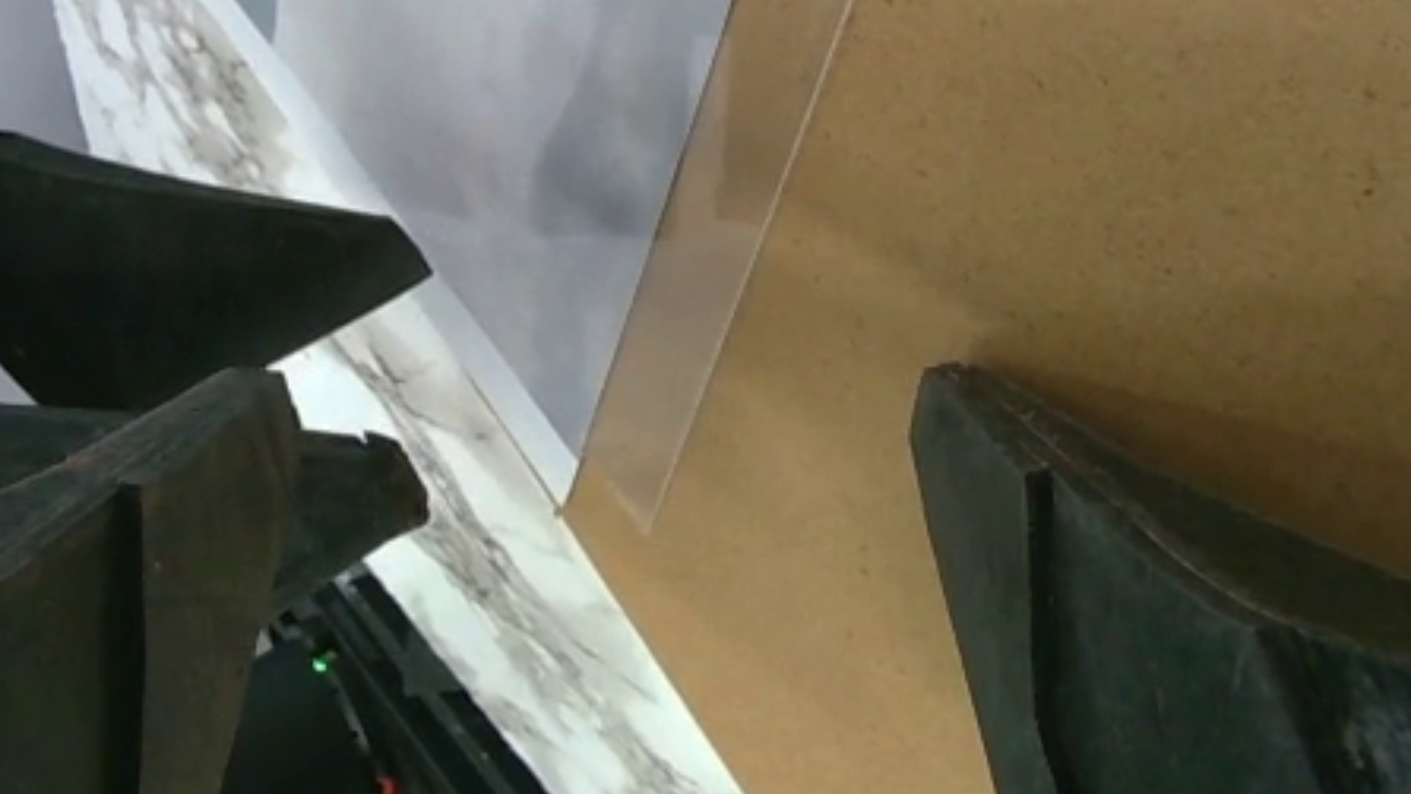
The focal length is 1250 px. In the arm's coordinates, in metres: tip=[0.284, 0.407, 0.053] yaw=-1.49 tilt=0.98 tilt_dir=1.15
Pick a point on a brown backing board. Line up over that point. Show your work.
Brown backing board: pixel (1235, 115)
Going straight down, the gripper lands at: (813, 305)
Offset right in the picture ≈ 0.052 m
Offset up in the picture ≈ 0.043 m
Picture right, in the arm's axes = (cos(yaw), sin(yaw)) = (cos(-1.49), sin(-1.49)) = (0.081, -0.997)
Picture up, in the arm's axes = (-sin(yaw), cos(yaw)) = (0.997, 0.081)
Move = offset right × picture right + offset up × picture up = 0.052 × (0.081, -0.997) + 0.043 × (0.997, 0.081) = (0.047, -0.048) m
Target = tip + move = (0.284, 0.407) + (0.047, -0.048) = (0.331, 0.359) m
Length of the move = √(0.047² + (-0.048)²) = 0.067 m
Already lined up (within 0.02 m)? 0.067 ≥ 0.02, so no
